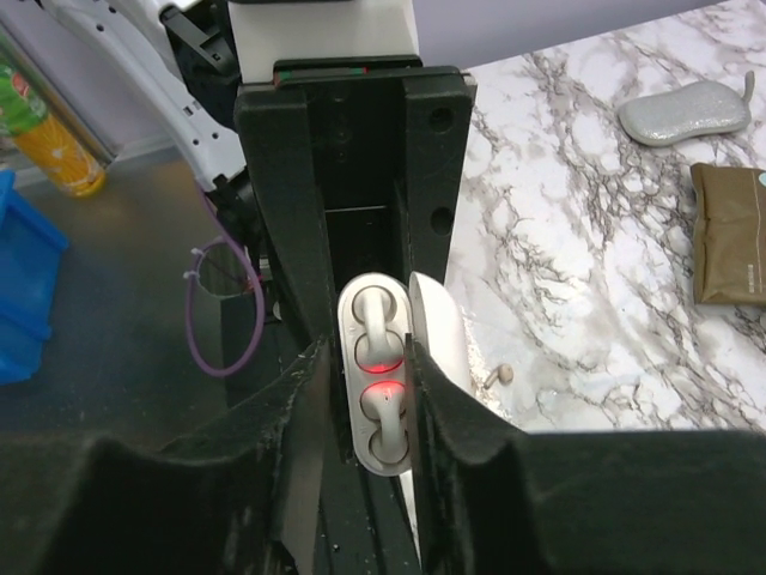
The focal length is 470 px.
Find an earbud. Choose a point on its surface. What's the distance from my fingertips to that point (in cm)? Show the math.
Where the fingertips would meet: pixel (367, 352), depth ≈ 14.9 cm
Earbud: pixel (381, 398), depth ≈ 15.0 cm
Forward = object depth - fingertip depth = 15.0 - 14.9 = 0.1 cm
Right of the fingertips ≈ 0.4 cm
Down from the fingertips ≈ 1.5 cm
Total distance = √(forward² + right² + down²) = √(0.1² + 0.4² + 1.5²) = 1.6 cm
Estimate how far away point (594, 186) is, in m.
0.576
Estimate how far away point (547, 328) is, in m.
0.491
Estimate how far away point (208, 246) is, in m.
0.600
